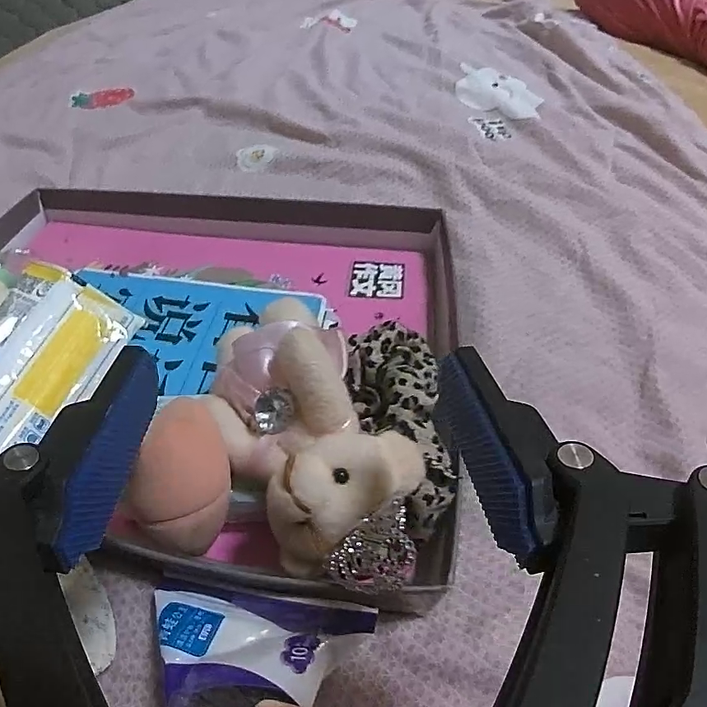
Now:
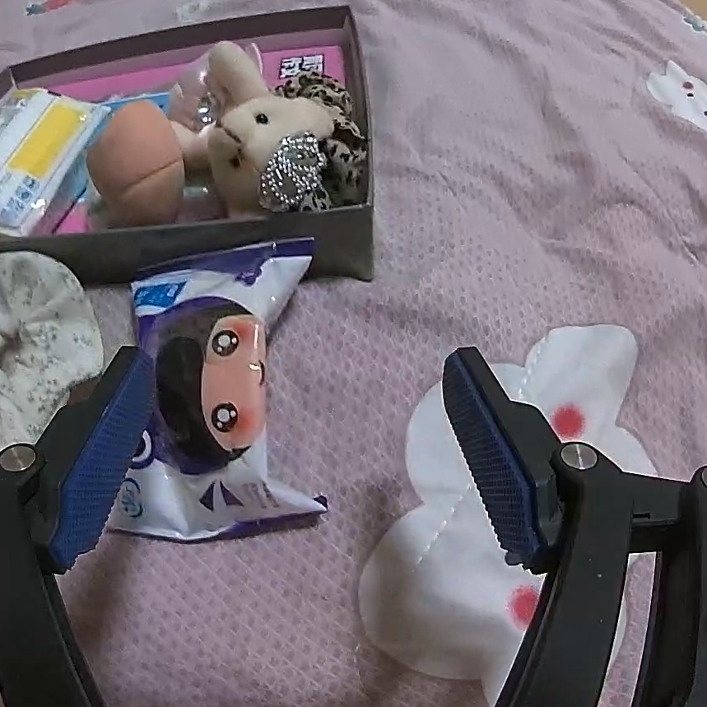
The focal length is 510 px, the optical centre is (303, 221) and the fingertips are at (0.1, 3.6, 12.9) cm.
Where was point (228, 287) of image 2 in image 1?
[274, 663]
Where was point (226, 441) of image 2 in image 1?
out of view
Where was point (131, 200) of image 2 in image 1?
[165, 532]
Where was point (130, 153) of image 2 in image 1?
[169, 489]
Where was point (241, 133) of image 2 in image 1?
[313, 504]
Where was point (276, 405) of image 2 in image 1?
out of view
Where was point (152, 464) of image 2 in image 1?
out of view
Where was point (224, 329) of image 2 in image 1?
out of view
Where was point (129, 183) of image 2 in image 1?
[165, 519]
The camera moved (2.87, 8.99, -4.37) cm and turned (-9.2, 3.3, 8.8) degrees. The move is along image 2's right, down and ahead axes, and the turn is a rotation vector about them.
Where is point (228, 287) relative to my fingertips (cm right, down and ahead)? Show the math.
Same point in image 1: (274, 663)
Lens distortion: too large to triangulate
Depth ≈ 17.1 cm
Right of the camera = (x - centre x) · depth / focal length = (228 - 303) · 17.1 / 510 = -2.5 cm
Down from the camera = (y - centre y) · depth / focal length = (287 - 221) · 17.1 / 510 = 2.2 cm
Offset = (right, down, depth) - fingertips = (-2.5, 2.2, 17.1) - (0.1, 3.6, 12.9) = (-2.6, -1.4, 4.2) cm
If I closed now, would that point be between the fingertips? no
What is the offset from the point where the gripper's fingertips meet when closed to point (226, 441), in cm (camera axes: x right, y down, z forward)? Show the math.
Same point in image 1: out of view, so can't triangulate
Depth ≈ 14.0 cm
Right of the camera ≈ -2.3 cm
Down from the camera ≈ 6.5 cm
Offset = (right, down, depth) - fingertips = (-2.3, 6.5, 14.0) - (0.1, 3.6, 12.9) = (-2.4, 2.9, 1.1) cm
If I closed now, would that point be between the fingertips? no
